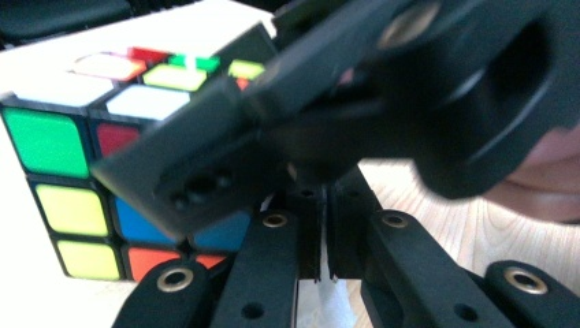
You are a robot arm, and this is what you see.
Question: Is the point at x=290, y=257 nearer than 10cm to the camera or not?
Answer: Yes

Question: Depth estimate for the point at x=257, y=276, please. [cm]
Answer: 6.4

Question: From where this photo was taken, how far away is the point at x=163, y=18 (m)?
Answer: 0.436

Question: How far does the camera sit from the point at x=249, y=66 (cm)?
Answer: 9.1

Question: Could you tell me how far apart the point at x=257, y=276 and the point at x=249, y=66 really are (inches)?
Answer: 2.4

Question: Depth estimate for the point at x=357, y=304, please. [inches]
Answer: 6.0

